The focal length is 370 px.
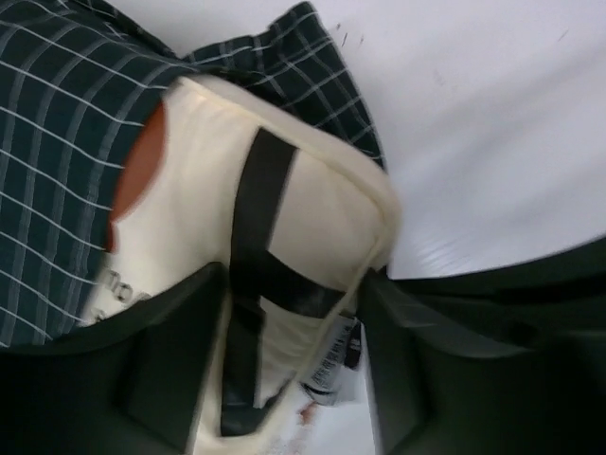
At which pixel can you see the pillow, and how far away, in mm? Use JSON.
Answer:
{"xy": [322, 209], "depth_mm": 131}

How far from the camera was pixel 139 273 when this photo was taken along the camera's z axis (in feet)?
0.503

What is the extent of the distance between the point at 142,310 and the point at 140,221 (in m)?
0.066

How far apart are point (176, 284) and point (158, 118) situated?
0.222 ft

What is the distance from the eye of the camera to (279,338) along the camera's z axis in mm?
142

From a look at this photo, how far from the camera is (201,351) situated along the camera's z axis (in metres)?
0.117

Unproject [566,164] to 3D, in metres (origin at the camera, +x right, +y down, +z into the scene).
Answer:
(0.241, -0.061, 0.336)

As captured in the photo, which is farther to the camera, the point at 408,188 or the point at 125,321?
the point at 408,188

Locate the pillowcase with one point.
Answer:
(58,143)

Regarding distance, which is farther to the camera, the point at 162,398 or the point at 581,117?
the point at 581,117

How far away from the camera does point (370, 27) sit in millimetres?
297

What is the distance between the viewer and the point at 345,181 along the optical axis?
0.130m

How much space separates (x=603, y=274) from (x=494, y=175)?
24.7 centimetres

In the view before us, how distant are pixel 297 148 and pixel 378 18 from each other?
0.228 m

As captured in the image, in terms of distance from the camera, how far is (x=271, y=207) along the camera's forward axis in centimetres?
13.1

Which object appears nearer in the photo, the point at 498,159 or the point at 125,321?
the point at 125,321

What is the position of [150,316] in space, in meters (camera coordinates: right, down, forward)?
(-0.037, 0.020, 0.089)

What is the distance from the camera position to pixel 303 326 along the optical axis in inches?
5.50

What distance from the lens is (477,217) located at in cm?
33.1
